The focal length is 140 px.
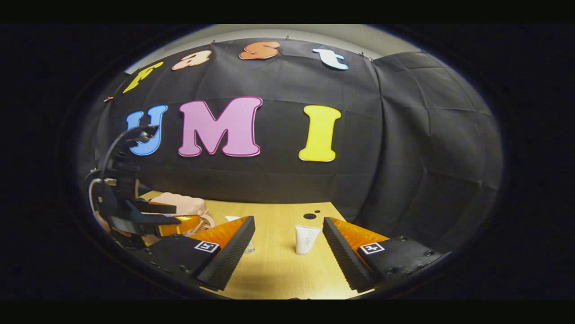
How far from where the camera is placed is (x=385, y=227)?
568mm

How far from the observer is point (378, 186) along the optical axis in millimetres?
630

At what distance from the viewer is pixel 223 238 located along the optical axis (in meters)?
0.087

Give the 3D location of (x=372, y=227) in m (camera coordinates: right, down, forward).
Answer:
(0.524, 0.380, 0.643)

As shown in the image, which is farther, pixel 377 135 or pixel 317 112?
pixel 377 135

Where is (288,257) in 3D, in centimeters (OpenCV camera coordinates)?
(0.2, 28.2, 32.3)

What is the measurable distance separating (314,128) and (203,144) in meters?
0.447

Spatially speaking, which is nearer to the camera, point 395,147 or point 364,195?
point 395,147

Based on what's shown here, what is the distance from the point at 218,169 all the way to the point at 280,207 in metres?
0.345

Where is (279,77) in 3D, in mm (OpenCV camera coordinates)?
(-34, -426, 401)

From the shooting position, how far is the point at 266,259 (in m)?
0.309

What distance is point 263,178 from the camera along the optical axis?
0.561m

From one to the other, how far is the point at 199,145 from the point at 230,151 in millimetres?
143

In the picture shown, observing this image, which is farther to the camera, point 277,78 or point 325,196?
point 325,196

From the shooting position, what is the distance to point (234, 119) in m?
0.434

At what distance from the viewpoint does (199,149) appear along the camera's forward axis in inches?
17.97

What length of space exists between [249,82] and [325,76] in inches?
12.85

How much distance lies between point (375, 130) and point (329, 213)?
20.74 inches

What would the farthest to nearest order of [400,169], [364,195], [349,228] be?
[364,195], [400,169], [349,228]

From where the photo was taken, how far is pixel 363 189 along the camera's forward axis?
26.60 inches

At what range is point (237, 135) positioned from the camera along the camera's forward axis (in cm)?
46.2

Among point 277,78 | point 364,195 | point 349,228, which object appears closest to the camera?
point 349,228

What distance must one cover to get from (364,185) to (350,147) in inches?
10.59
